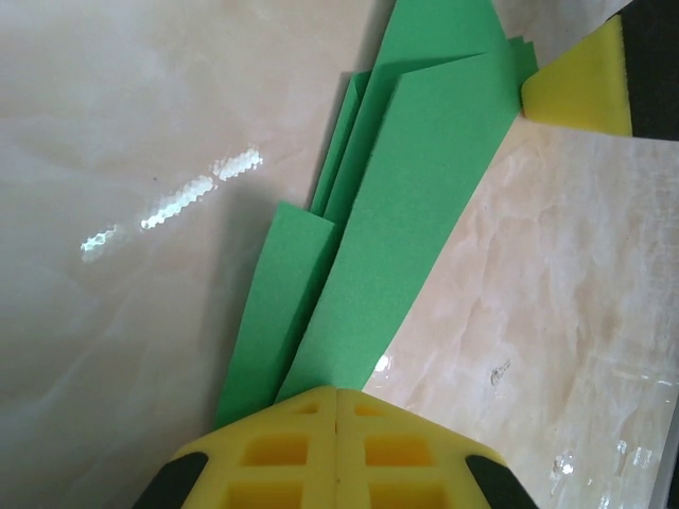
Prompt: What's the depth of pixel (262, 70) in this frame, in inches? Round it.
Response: 3in

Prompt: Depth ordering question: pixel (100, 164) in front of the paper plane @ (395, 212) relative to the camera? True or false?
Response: True

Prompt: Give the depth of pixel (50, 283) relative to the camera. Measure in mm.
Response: 62mm

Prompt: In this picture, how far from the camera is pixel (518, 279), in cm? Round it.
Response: 16cm

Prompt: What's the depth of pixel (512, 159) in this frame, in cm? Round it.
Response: 15cm

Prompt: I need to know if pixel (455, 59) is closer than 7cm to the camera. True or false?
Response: False

